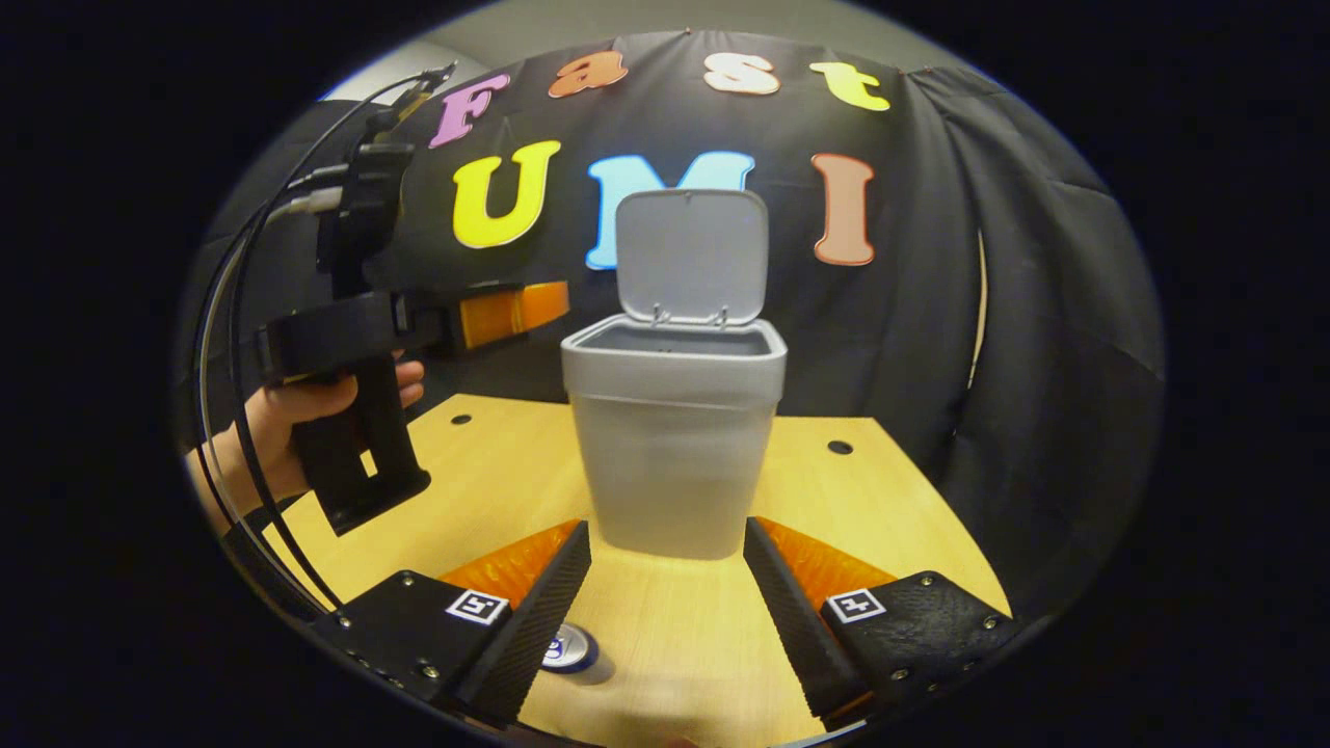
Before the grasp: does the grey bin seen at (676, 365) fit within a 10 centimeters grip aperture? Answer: No.
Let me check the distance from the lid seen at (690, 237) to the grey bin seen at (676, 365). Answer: 9.3 inches.
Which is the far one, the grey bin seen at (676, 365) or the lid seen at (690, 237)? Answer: The lid.
